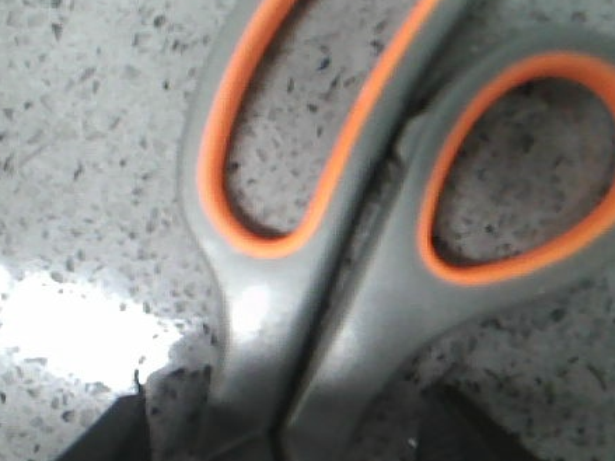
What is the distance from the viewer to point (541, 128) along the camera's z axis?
0.12 m

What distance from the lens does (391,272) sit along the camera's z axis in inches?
4.49

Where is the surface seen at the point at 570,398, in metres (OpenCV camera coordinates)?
(0.047, 0.030, 0.125)

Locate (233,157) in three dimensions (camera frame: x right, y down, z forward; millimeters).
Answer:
(-14, -13, 125)

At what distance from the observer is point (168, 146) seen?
126mm

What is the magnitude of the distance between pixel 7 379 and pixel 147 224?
1.55 inches

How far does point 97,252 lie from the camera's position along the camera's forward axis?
127 millimetres

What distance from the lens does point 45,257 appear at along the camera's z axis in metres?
0.13

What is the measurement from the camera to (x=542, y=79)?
123 mm

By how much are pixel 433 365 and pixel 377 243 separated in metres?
0.03

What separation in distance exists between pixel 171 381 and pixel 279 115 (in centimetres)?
5.3

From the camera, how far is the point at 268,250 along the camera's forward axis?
0.12 meters

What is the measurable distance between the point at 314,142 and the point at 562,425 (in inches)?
2.68

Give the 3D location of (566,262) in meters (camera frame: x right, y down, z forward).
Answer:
(0.042, 0.005, 0.113)

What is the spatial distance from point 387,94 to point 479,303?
0.04 m

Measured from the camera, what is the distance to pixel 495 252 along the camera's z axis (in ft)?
0.41

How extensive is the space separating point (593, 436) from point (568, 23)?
0.07m

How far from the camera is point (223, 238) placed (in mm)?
116
